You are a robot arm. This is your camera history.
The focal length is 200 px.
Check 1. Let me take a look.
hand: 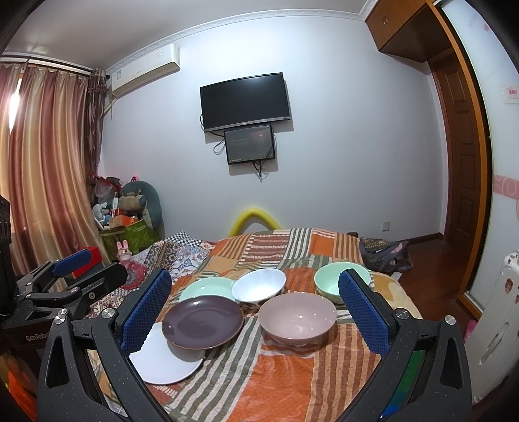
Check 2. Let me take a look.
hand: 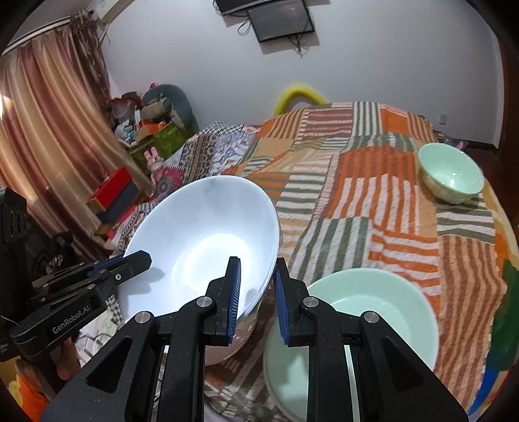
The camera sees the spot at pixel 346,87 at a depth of 112.3 cm.
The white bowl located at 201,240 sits 18.4 cm from the camera.
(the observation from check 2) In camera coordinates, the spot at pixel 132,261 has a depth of 14.6 cm.
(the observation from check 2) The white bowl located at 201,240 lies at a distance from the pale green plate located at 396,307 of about 22.2 cm.
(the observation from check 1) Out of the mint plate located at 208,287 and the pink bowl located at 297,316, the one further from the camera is the mint plate.
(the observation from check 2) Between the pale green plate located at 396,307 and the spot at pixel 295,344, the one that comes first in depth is the spot at pixel 295,344.
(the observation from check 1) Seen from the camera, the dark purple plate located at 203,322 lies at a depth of 41.8 cm.
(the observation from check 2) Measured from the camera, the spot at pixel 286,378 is 15.6 cm away.
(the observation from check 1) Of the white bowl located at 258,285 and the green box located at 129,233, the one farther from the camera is the green box.
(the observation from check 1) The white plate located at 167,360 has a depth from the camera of 31.5 cm.
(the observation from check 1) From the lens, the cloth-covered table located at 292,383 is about 23.9 cm away.
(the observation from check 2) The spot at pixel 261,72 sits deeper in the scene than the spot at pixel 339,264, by 96.3 cm.
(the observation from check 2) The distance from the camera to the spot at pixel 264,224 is 14.3 cm.
